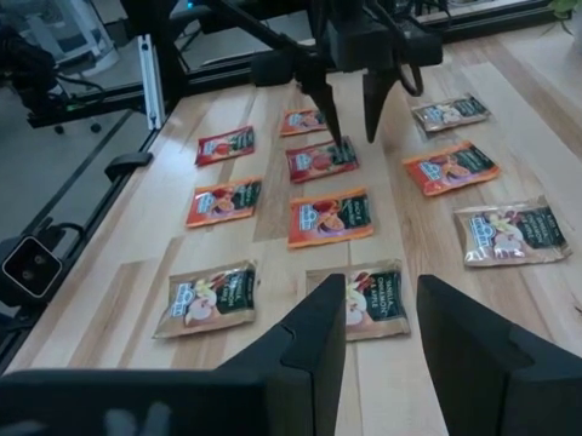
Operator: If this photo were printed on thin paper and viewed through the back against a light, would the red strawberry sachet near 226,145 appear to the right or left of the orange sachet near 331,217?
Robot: right
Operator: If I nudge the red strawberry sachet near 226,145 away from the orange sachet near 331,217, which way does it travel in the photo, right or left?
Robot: left
